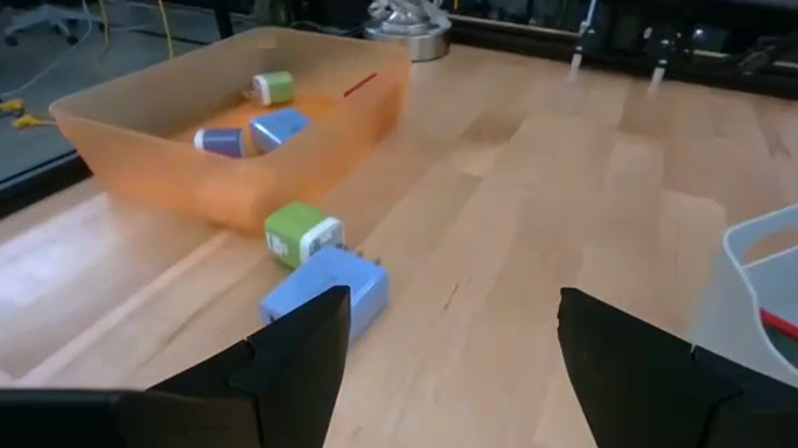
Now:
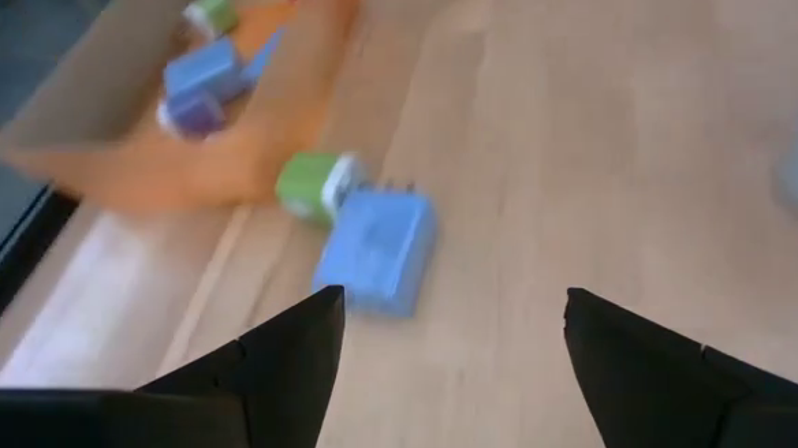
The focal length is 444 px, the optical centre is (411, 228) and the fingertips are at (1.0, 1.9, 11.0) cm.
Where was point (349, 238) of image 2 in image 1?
[304, 281]
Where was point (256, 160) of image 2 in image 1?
[258, 195]
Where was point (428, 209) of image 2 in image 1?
[384, 280]
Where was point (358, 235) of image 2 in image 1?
[314, 281]
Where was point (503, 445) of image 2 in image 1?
out of view
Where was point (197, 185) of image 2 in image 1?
[199, 196]
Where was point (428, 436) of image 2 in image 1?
out of view
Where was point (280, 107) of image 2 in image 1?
[296, 163]
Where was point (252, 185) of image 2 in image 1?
[246, 212]
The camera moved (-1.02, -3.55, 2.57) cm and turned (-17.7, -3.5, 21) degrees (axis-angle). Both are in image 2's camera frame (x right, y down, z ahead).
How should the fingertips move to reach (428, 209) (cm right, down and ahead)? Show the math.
Same point in image 1: (384, 280)
Lens distortion: small
With the camera's turn undone = (384, 280) rotated by (17.7, 3.5, -21) degrees = (406, 146)
Disparity in y = 146 - 209 = -63 px
Pixels from centre = 146 - 228 = -82 px
Depth = (focal length · move down - pixels from centre · move ahead) / disparity = (444 · (-3.55) - (-82) · 2.57) / (-63) = (-1576.2 - (-210.74)) / (-63) = -1365.46 / (-63) = 21.7 cm
Right of the camera = (x - centre x) · depth / focal length = (428 - 411) · 21.7 / 444 = 0.8 cm
Down from the camera = (y - centre y) · depth / focal length = (209 - 228) · 21.7 / 444 = -0.9 cm
From the fingertips = (right, down, depth) - fingertips = (0.8, -0.9, 21.7) - (1.0, 1.9, 11.0) = (-0.2, -2.8, 10.7) cm
Between the fingers? no
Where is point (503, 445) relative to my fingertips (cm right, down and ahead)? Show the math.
Same point in image 1: out of view, so can't triangulate
Depth ≈ 17.5 cm
Right of the camera ≈ 3.7 cm
Down from the camera ≈ 8.7 cm
From the fingertips = (right, down, depth) - fingertips = (3.7, 8.7, 17.5) - (1.0, 1.9, 11.0) = (2.7, 6.8, 6.5) cm
Between the fingers? no
